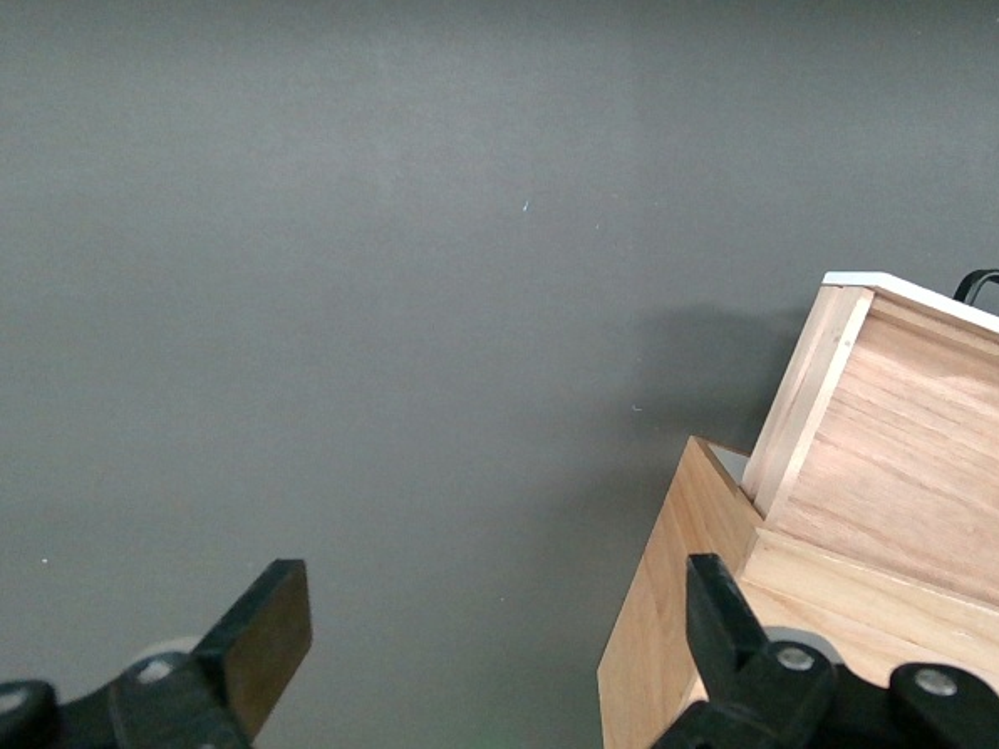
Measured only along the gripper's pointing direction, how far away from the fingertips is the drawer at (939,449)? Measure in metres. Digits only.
0.30

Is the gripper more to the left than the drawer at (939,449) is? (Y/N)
Y

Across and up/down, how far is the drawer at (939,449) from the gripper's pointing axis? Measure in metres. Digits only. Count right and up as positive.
[0.30, -0.03]

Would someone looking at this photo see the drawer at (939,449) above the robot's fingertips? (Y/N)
Y

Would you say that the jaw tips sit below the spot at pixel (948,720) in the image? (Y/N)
N

